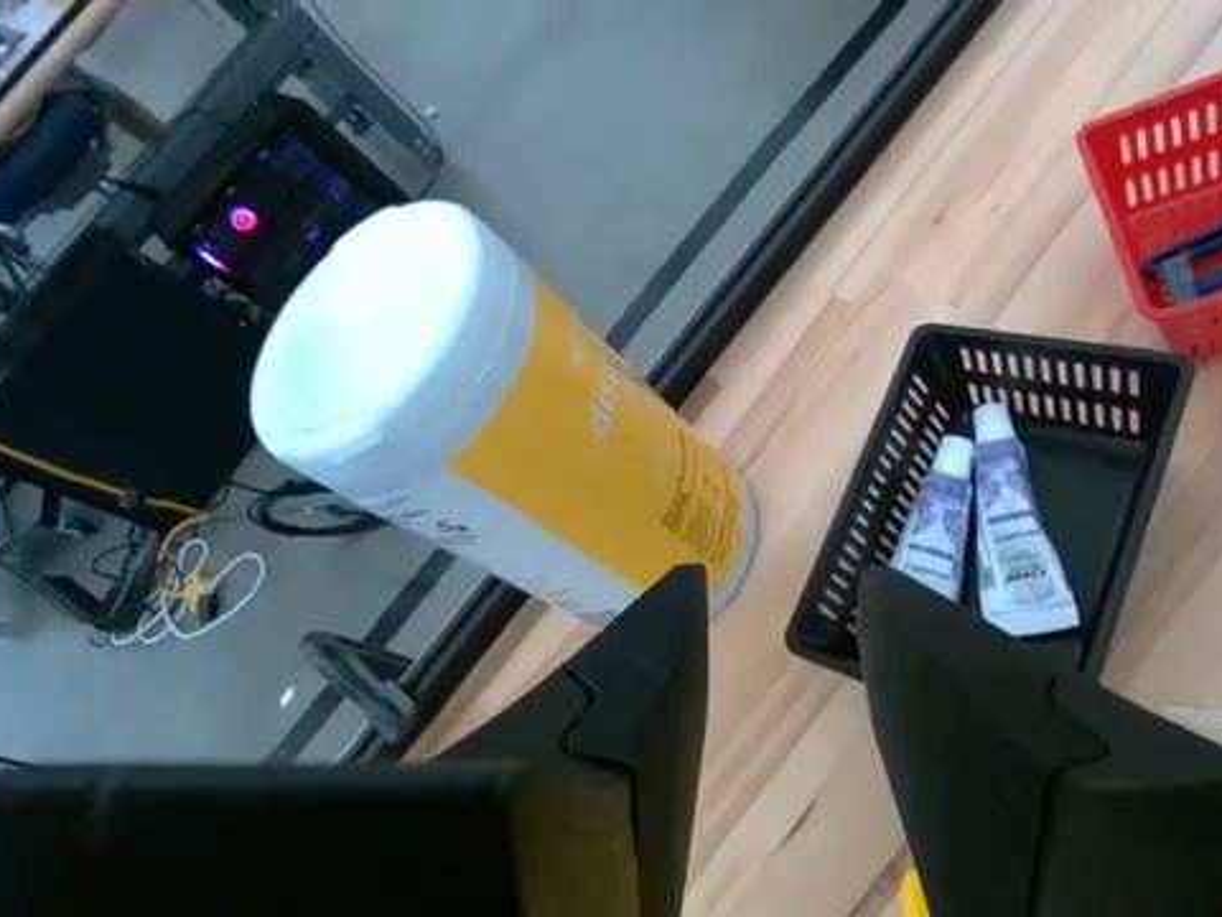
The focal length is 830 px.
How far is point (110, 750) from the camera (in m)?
2.026
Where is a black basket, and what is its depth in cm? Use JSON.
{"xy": [1093, 396], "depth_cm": 33.9}
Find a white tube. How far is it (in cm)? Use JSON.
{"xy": [1024, 594], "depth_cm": 33.4}
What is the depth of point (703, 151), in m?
1.949
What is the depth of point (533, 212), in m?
2.159
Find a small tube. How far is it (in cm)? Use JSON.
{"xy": [935, 523], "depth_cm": 35.2}
